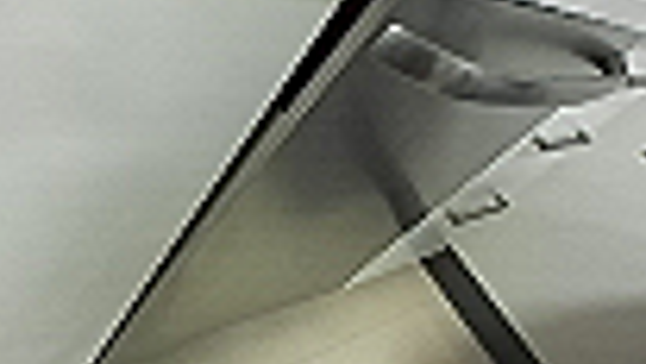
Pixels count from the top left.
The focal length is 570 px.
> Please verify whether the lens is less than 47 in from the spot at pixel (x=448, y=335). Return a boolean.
False
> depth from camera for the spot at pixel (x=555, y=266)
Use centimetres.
147.5 cm.
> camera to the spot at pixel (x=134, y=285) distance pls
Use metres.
Depth: 0.659 m.
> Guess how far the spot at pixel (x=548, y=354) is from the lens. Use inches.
Roughly 59.3 in from the viewpoint.
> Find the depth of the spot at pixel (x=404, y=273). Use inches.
I'd estimate 64.1 in.
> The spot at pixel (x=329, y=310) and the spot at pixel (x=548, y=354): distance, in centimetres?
roughly 59.9 cm
